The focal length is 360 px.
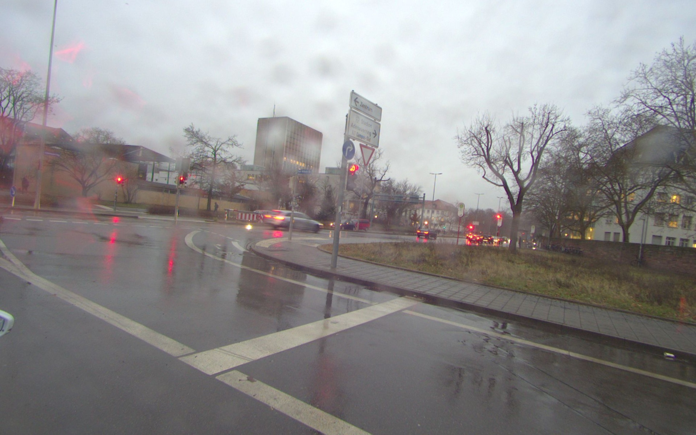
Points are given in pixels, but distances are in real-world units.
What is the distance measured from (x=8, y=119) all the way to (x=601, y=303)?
16882 mm

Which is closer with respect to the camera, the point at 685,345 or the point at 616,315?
the point at 685,345

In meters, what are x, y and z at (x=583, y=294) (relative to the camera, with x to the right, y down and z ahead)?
(6.74, 1.87, 10.30)

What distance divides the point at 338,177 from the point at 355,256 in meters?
3.70

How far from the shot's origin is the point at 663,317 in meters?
8.63

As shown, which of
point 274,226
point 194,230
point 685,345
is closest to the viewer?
point 685,345

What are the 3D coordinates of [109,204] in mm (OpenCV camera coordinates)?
(-27535, -2500, 41072)

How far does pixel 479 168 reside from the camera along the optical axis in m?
25.6

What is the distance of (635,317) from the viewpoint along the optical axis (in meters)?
8.59

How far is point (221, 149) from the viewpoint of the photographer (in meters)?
55.5

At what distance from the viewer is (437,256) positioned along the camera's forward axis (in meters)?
13.9

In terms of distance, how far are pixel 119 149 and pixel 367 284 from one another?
39.6 metres

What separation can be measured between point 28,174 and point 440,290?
47.8ft

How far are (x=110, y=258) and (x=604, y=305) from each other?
1231 centimetres

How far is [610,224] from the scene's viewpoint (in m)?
63.2

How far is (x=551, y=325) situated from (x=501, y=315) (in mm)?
945

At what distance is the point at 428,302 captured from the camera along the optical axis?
27.6ft

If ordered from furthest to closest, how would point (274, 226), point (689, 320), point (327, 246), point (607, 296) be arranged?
point (274, 226) → point (327, 246) → point (607, 296) → point (689, 320)

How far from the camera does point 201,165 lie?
166ft

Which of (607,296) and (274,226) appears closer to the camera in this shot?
(607,296)

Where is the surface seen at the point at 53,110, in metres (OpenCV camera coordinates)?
(-8.71, -3.32, 10.54)

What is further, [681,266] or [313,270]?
[681,266]

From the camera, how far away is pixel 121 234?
13.2 meters
